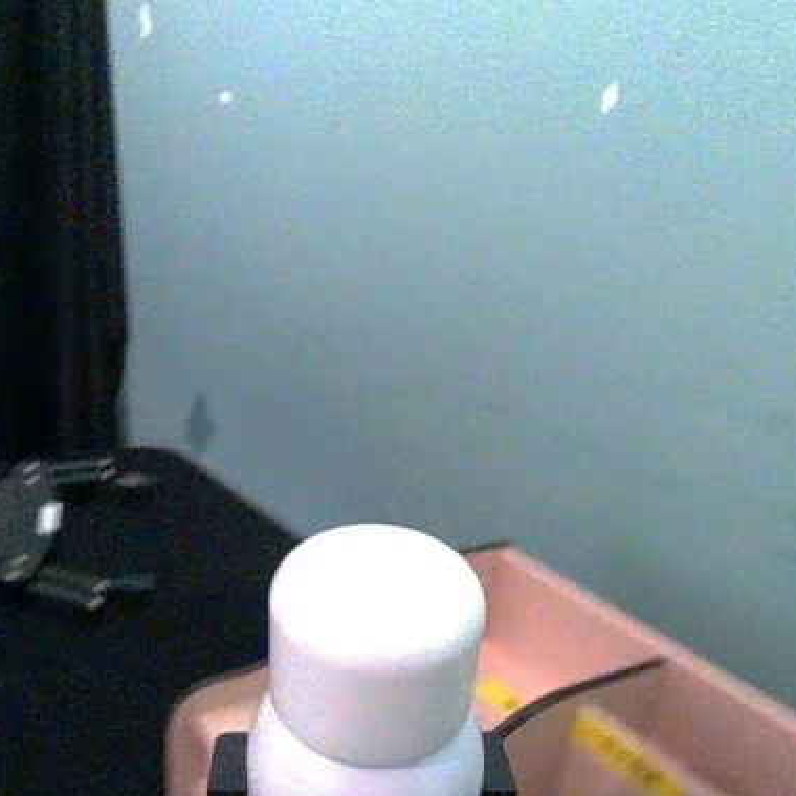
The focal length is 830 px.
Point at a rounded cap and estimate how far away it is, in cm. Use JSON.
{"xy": [378, 612], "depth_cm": 11.9}
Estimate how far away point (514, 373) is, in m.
0.514
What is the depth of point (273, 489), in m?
0.795
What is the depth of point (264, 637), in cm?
59.6
